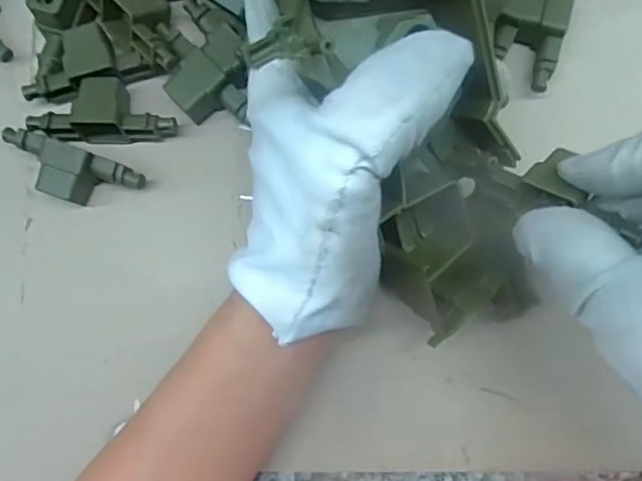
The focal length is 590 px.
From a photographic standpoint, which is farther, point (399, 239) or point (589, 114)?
point (589, 114)

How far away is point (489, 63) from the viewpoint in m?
0.208

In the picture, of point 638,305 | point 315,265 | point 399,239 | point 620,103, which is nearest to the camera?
point 638,305

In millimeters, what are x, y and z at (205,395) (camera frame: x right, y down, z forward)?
(-42, 57, 211)

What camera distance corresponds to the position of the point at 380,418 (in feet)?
0.838

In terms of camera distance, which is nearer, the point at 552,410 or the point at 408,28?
the point at 408,28

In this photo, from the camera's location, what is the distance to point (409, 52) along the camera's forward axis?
0.182 meters

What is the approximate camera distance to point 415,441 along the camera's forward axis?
0.252 metres

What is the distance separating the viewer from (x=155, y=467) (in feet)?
0.684

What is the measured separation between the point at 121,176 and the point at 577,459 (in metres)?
0.241

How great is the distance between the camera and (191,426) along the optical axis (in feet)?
0.691

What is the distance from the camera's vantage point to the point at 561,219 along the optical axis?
0.669 ft

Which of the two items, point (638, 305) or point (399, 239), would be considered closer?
point (638, 305)

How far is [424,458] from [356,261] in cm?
10.8

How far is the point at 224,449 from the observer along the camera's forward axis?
0.712ft

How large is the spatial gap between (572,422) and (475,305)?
0.071 metres

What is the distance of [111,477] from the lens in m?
0.208

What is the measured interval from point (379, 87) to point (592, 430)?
0.180 meters

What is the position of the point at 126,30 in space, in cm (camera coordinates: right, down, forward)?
(-9.0, -9.7, 29.1)

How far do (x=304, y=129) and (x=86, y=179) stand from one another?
14.2cm

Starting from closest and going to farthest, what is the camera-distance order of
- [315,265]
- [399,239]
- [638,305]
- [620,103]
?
1. [638,305]
2. [315,265]
3. [399,239]
4. [620,103]

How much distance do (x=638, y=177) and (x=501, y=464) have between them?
0.452 ft

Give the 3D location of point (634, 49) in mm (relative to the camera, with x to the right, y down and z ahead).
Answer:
(150, -90, 291)
